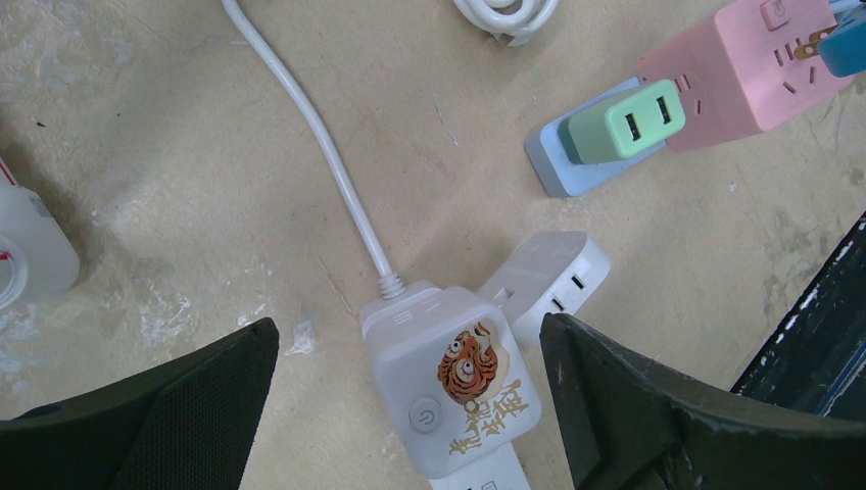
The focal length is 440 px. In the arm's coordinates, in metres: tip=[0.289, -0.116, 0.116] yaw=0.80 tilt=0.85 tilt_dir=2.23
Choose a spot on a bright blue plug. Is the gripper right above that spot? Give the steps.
Bright blue plug: pixel (843, 45)
Where the gripper would land: (398, 294)
Offset right in the picture: about 0.153 m
Offset up in the picture: about 0.100 m
Picture right, in the arm's axes = (cos(yaw), sin(yaw)) = (cos(0.80), sin(0.80)) = (0.697, 0.717)
Picture up, in the arm's axes = (-sin(yaw), cos(yaw)) = (-0.717, 0.697)
Move = offset right * picture right + offset up * picture up = 0.153 * (0.697, 0.717) + 0.100 * (-0.717, 0.697) = (0.035, 0.179) m
New position = tip + move = (0.289, -0.116) + (0.035, 0.179) = (0.324, 0.063) m
Distance to move = sqrt(0.035^2 + 0.179^2) = 0.182 m
Lined up (within 0.02 m)? 0.182 >= 0.02, so no
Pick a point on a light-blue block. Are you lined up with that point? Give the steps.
Light-blue block: pixel (569, 179)
Where the gripper would land: (398, 294)
Offset right in the picture: about 0.094 m
Offset up in the picture: about 0.063 m
Picture right, in the arm's axes = (cos(yaw), sin(yaw)) = (cos(0.80), sin(0.80)) = (0.697, 0.717)
Picture up, in the arm's axes = (-sin(yaw), cos(yaw)) = (-0.717, 0.697)
Move = offset right * picture right + offset up * picture up = 0.094 * (0.697, 0.717) + 0.063 * (-0.717, 0.697) = (0.020, 0.111) m
New position = tip + move = (0.289, -0.116) + (0.020, 0.111) = (0.309, -0.005) m
Distance to move = sqrt(0.020^2 + 0.111^2) = 0.113 m
Lined up (within 0.02 m)? 0.113 >= 0.02, so no
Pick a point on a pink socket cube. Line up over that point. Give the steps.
Pink socket cube: pixel (747, 86)
Where the gripper would land: (398, 294)
Offset right in the picture: about 0.151 m
Offset up in the picture: about 0.098 m
Picture right, in the arm's axes = (cos(yaw), sin(yaw)) = (cos(0.80), sin(0.80)) = (0.697, 0.717)
Picture up, in the arm's axes = (-sin(yaw), cos(yaw)) = (-0.717, 0.697)
Move = offset right * picture right + offset up * picture up = 0.151 * (0.697, 0.717) + 0.098 * (-0.717, 0.697) = (0.035, 0.177) m
New position = tip + move = (0.289, -0.116) + (0.035, 0.177) = (0.324, 0.061) m
Distance to move = sqrt(0.035^2 + 0.177^2) = 0.180 m
Lined up before moving (within 0.02 m)? 0.180 >= 0.02, so no
